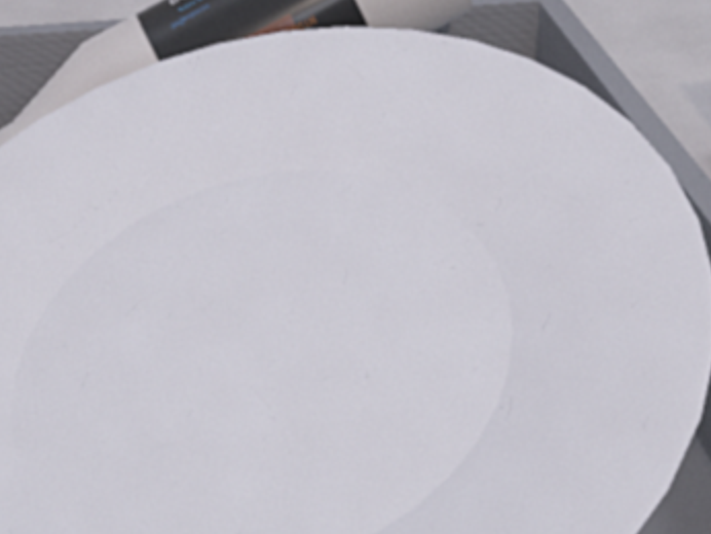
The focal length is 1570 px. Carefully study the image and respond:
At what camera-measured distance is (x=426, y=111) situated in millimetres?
468

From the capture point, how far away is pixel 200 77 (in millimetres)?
496

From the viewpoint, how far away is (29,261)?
0.46 metres

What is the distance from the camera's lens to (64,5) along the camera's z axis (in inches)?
34.40
